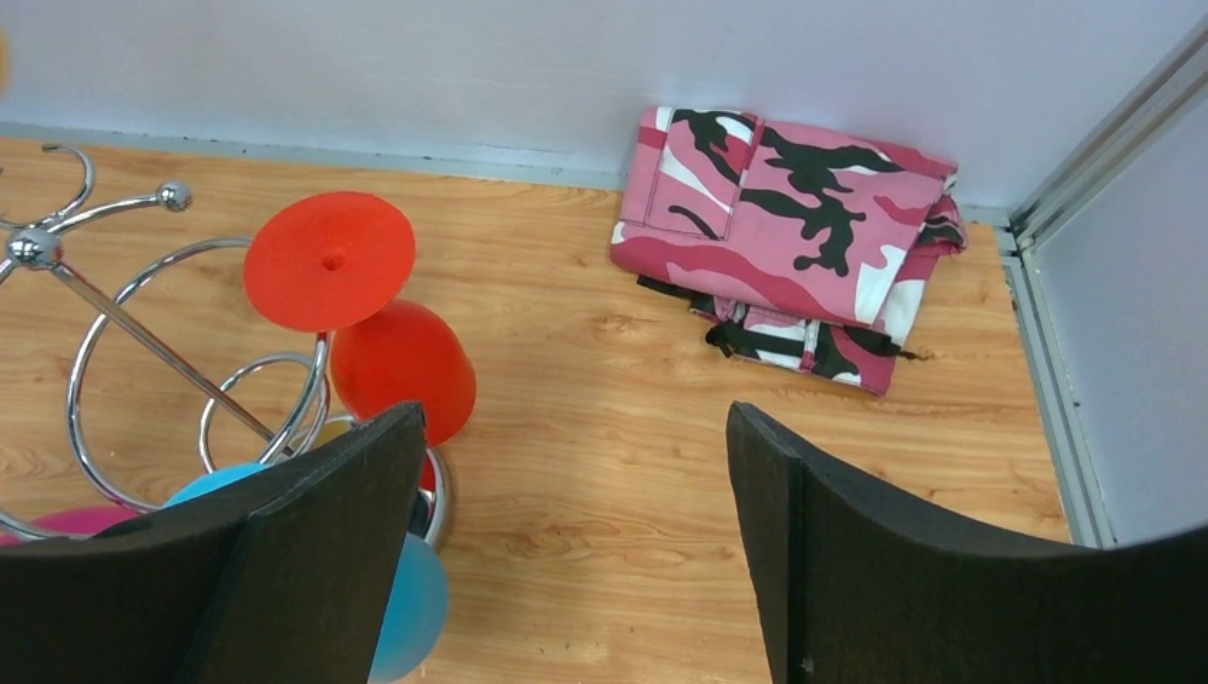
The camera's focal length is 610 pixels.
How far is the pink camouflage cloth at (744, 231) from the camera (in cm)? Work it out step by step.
Actual size ~ 26.0 cm
Edge pixels: (623, 199), (926, 279)
Size in the image = sqrt((926 - 623)**2 + (279 - 199)**2) = 313 px
Depth = focal length * actual size / size in the image = 610 * 26.0 / 313 = 50.7 cm
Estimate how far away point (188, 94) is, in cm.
59.2
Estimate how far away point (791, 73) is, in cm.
51.3
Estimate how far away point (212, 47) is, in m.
0.543
